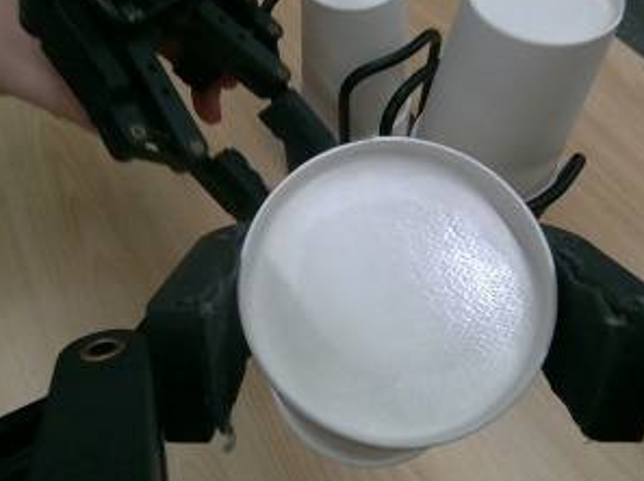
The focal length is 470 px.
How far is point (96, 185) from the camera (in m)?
0.368
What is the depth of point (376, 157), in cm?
8.4
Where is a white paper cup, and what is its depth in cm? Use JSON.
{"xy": [397, 282], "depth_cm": 7.9}
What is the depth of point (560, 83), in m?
0.177
